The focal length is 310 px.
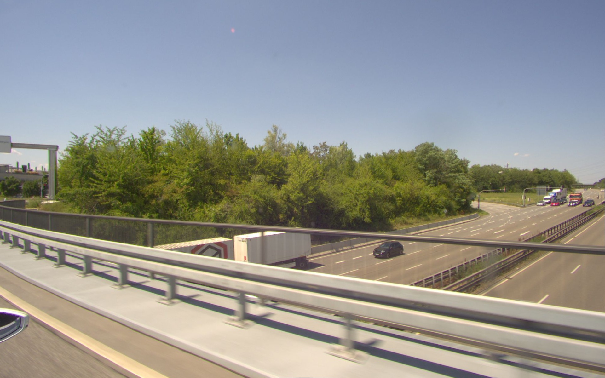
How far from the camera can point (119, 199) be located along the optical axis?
34.5m

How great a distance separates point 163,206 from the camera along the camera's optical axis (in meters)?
34.1

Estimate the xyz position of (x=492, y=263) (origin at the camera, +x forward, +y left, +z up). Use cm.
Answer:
(2842, -1736, -609)

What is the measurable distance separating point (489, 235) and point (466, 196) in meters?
28.5

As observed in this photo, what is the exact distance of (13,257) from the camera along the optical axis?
748cm

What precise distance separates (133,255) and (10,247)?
709cm

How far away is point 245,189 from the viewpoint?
3948 centimetres

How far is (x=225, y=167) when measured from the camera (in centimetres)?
4077

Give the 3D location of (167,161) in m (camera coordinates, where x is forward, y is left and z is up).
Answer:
(37.68, 16.48, 3.89)

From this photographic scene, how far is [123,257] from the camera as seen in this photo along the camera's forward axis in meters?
4.79

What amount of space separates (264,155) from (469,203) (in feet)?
170

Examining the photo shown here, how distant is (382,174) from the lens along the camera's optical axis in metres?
58.2

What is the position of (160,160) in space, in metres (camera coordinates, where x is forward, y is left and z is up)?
(37.29, 17.15, 4.00)

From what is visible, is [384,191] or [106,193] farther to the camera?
[384,191]

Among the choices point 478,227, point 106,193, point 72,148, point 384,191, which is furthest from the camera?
point 478,227

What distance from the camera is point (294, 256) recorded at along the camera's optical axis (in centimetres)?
3079

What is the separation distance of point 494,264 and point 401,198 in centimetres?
2693

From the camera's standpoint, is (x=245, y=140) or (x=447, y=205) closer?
(x=245, y=140)

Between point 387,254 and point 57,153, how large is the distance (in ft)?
145

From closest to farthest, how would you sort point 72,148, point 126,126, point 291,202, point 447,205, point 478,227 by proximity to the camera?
point 72,148 < point 126,126 < point 291,202 < point 478,227 < point 447,205

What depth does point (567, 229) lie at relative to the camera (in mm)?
47303

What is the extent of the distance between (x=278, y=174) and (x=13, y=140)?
33.3 meters

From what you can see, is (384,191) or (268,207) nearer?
(268,207)
